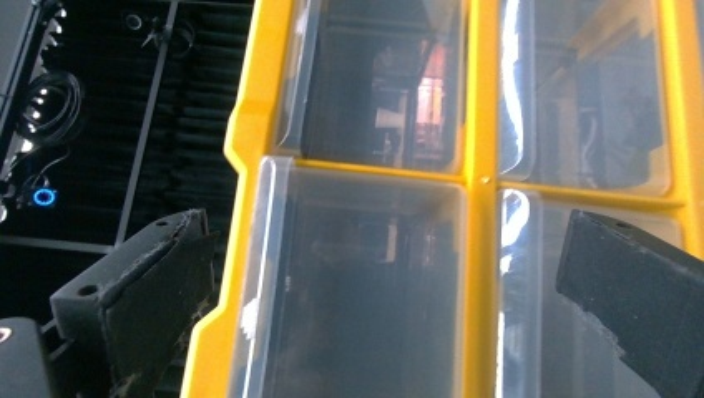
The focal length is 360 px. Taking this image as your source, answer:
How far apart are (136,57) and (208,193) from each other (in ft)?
2.979

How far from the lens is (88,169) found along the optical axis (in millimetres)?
1969

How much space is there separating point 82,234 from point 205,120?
89.6 cm

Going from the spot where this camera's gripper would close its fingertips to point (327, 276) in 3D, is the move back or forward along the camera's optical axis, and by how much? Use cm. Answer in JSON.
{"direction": "forward", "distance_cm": 2.5}

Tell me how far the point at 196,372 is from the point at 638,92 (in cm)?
22.1

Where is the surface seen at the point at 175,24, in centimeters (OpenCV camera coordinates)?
(-102.7, -101.9, 207.7)

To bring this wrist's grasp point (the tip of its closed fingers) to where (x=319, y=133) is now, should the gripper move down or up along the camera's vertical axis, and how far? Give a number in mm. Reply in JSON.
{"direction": "up", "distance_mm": 36}

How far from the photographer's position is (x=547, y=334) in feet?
0.458

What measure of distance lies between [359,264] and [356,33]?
0.356 feet

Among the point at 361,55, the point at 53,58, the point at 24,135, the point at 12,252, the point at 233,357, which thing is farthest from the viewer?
the point at 53,58

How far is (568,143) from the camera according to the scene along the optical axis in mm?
162

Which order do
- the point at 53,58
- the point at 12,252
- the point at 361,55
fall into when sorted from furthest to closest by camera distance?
1. the point at 53,58
2. the point at 12,252
3. the point at 361,55

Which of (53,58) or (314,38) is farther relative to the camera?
(53,58)

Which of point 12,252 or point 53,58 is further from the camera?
point 53,58

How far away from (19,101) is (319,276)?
1618 millimetres

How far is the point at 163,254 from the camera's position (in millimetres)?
73

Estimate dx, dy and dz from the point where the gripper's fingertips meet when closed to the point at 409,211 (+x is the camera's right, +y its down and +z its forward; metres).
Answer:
(0.014, -0.002, 0.034)

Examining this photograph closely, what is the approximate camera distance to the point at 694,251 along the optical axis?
14.8cm

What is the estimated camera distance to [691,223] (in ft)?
0.496

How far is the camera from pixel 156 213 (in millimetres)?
1992

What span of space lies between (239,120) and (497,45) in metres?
0.121

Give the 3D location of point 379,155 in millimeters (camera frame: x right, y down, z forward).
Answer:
(12, -19, 158)

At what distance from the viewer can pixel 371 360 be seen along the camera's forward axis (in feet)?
0.440

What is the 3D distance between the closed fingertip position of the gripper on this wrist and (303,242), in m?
0.040

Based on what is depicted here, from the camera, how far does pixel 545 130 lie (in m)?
0.162

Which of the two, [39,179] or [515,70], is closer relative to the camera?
[515,70]

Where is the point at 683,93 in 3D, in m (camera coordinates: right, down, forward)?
(0.151, -0.048, 0.164)
